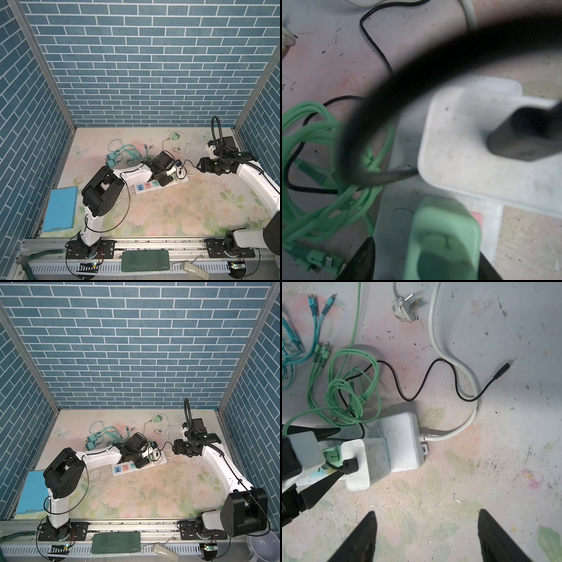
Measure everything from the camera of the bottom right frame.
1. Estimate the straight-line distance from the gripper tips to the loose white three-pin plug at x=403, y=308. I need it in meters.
Approx. 0.258 meters.
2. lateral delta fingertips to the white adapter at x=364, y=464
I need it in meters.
0.068 meters to the left.
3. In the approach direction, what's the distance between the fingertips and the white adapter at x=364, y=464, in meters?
Approx. 0.086 meters.
